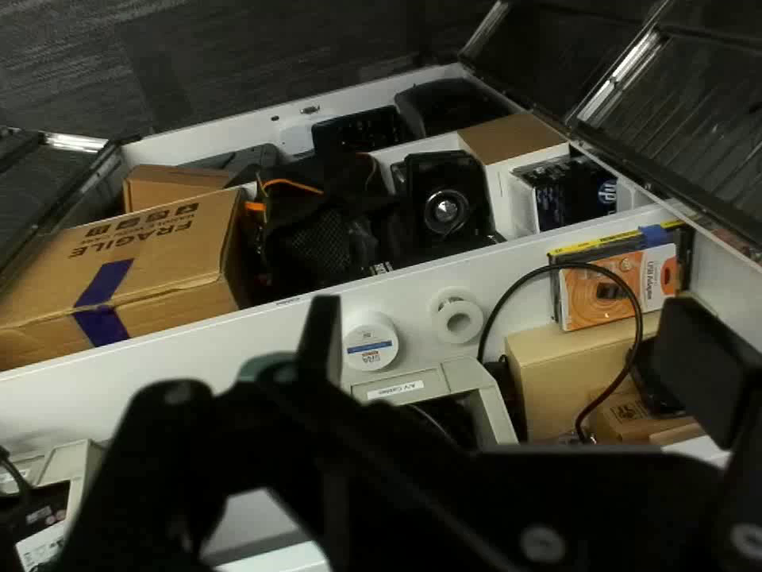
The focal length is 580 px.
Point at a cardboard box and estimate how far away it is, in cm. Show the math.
Pixel: (564, 362)
Opposite edges: (518, 390), (623, 364)
Size in pixels = √((623 - 518)² + (390 - 364)²) = 108 px
Physical size ≈ 11.9 cm
Depth = focal length × physical size / size in pixels = 580 × 11.9 / 108 = 63.9 cm
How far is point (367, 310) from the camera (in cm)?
63.0
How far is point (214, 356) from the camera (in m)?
0.65
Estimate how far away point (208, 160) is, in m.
1.18
